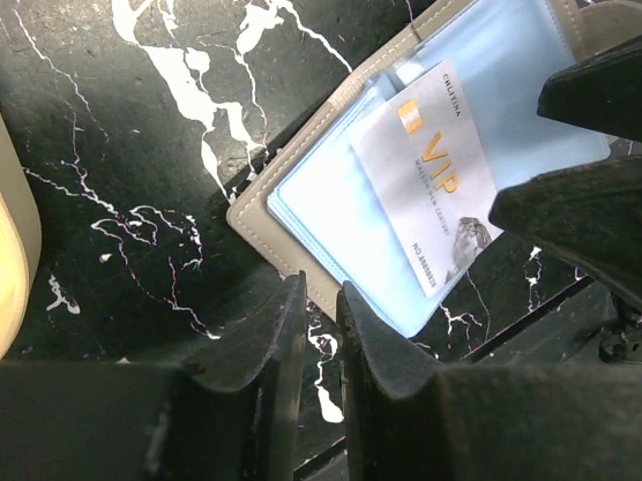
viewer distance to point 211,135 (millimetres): 157
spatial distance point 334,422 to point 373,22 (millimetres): 180
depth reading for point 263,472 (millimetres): 66
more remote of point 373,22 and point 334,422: point 334,422
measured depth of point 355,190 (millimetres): 172
